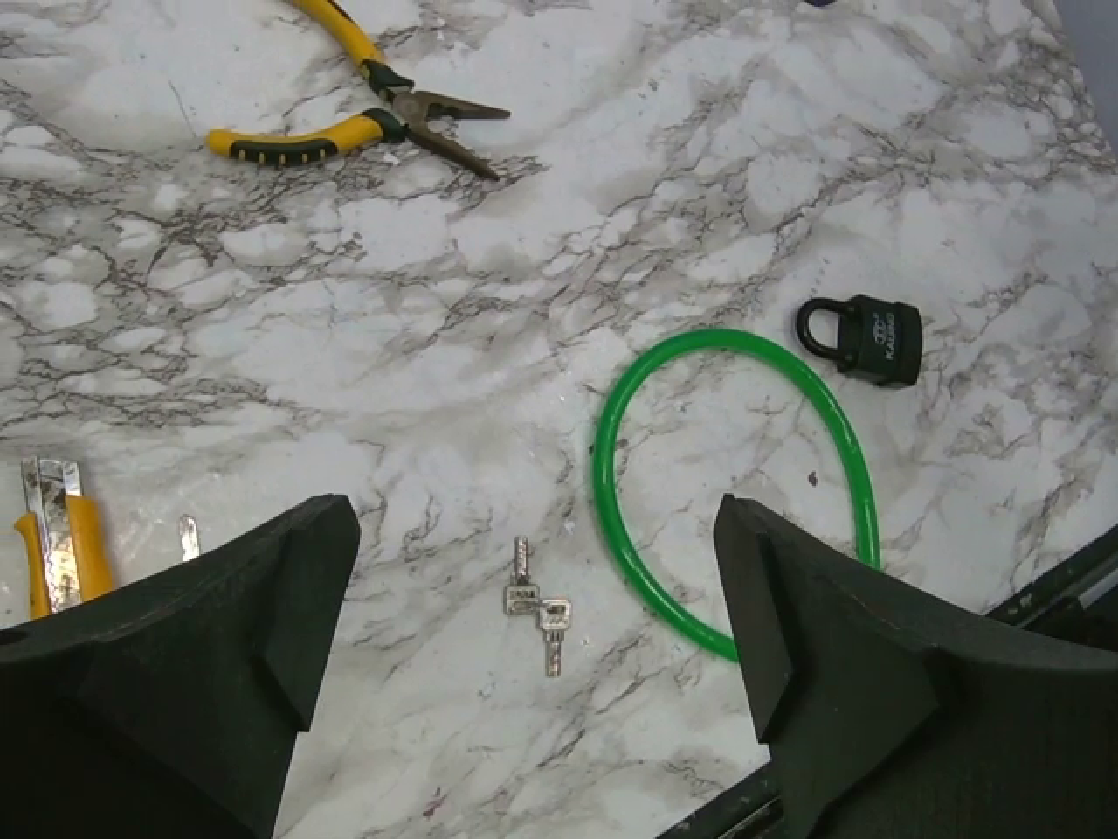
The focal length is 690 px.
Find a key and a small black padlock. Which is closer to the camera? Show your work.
Key: at (556, 607), depth ≈ 36.8 cm
Small black padlock: at (879, 350), depth ≈ 44.9 cm
Comparison: 36.8 < 44.9
Closer: key
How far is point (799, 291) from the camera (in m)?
0.46
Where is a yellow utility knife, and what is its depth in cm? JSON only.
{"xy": [60, 525], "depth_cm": 28.4}
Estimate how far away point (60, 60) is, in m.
0.32
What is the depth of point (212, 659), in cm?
9.1
